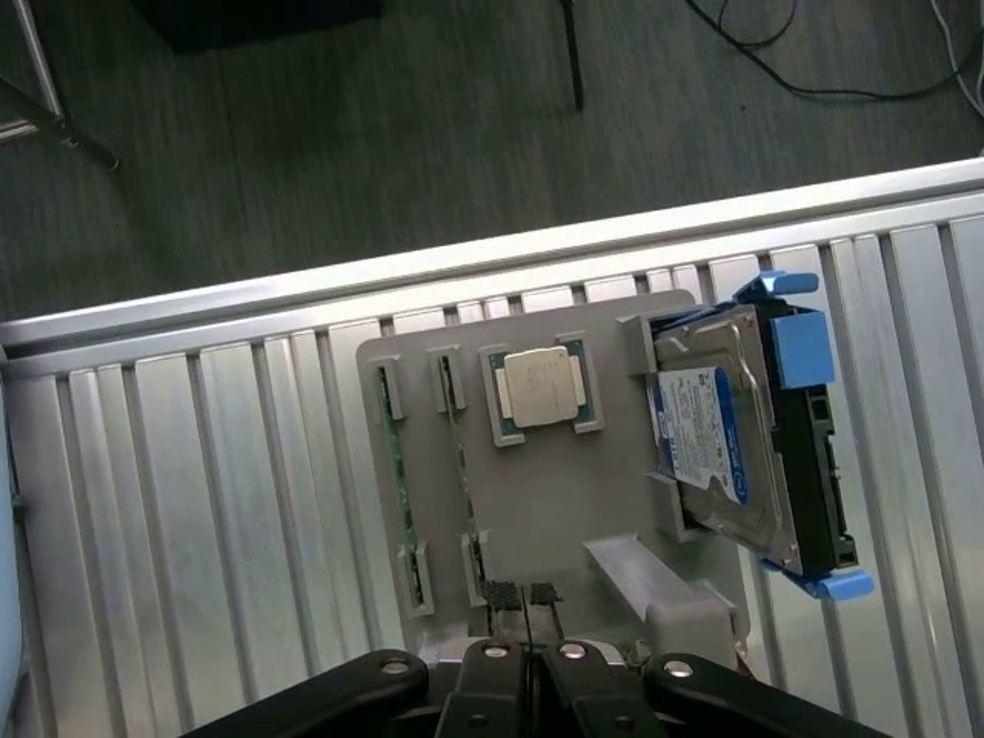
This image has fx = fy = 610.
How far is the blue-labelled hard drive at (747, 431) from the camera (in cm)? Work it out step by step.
Real size ≈ 10.4 cm
Opposite edges: (732, 301), (763, 558)
Size in pixels = √((763 - 732)² + (558 - 301)²) = 259 px
Distance from the camera = focal length × real size / size in pixels = 610 × 10.4 / 259 = 24.5 cm
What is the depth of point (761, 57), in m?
1.281
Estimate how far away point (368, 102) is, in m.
1.233
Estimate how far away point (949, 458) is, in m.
0.380
